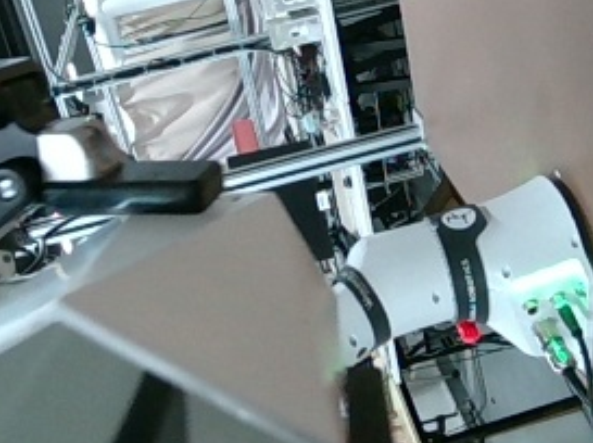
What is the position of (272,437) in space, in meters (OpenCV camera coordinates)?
(-0.004, 0.035, 0.142)

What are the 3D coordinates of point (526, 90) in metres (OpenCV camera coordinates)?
(0.263, -0.150, 0.943)

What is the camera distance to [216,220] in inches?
7.02

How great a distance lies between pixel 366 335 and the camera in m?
0.940

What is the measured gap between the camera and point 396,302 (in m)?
0.927

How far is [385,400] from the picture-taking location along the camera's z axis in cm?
15.0

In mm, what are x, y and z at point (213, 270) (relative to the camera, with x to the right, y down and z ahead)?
(-16, 9, 162)

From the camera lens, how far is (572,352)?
3.021ft

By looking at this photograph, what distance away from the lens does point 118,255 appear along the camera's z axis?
0.165 metres

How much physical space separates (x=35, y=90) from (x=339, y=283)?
73.5 cm

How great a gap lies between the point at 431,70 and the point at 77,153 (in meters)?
1.230

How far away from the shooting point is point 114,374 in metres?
0.156

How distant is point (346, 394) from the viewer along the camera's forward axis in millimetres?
156

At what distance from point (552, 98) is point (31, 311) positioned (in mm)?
804

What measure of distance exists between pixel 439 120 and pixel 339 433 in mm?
1319

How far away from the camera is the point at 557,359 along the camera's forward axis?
92.1cm

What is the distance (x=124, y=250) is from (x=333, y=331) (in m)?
0.045

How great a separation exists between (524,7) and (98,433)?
0.818 m
